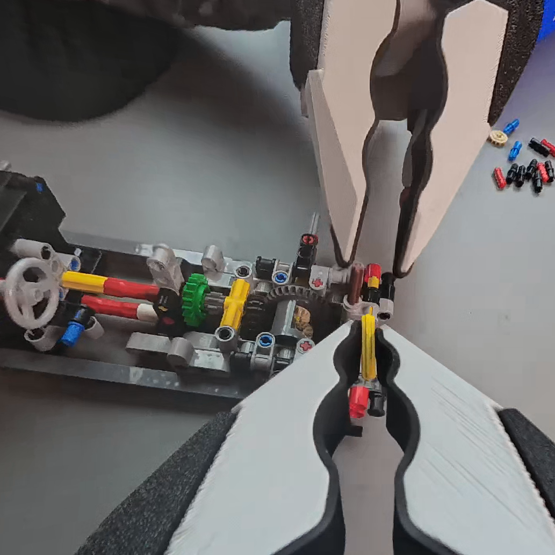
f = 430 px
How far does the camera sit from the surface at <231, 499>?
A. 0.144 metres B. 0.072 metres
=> B
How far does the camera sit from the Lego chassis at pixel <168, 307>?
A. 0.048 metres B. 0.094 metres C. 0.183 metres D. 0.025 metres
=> C
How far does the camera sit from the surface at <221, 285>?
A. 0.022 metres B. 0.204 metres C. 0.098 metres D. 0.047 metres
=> B
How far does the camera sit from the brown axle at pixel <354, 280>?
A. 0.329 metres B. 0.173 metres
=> B
